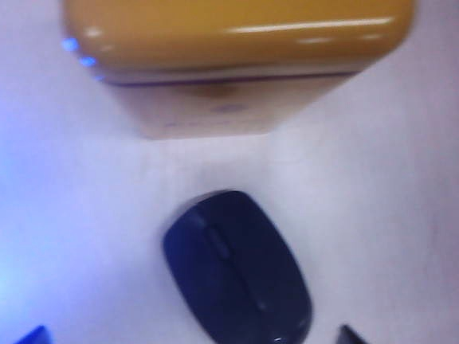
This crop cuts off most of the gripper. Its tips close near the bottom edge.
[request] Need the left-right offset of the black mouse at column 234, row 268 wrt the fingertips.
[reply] 1.1 cm right, approximately.
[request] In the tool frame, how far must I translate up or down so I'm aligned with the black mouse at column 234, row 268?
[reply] Move 5.0 cm down.
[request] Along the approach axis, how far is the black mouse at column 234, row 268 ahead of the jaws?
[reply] 7.6 cm along the approach axis.
